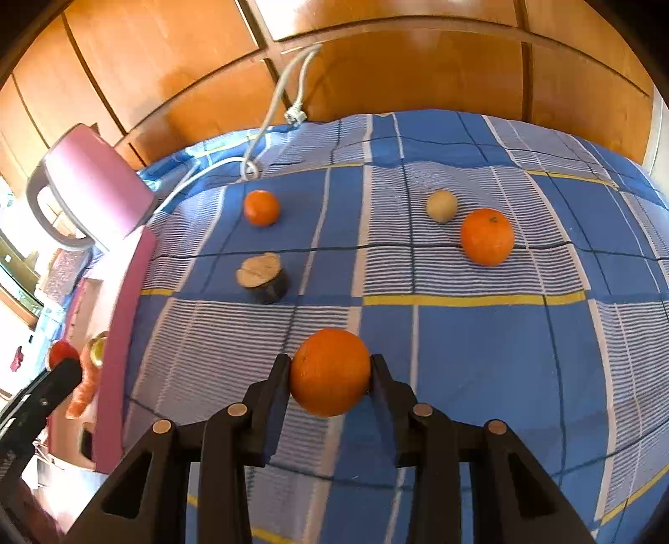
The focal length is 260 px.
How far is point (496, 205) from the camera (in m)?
0.177
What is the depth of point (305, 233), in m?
0.214
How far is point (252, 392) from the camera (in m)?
0.089
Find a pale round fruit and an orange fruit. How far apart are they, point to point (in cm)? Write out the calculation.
Pale round fruit: pixel (442, 203), depth ≈ 17.3 cm
Orange fruit: pixel (330, 369), depth ≈ 10.4 cm
Gap across the image ≈ 13.1 cm
Depth gap = 17.3 - 10.4 = 6.9 cm
Total distance = √(gap across the image² + depth gap²) = √(13.1² + 6.9²) = 14.8 cm
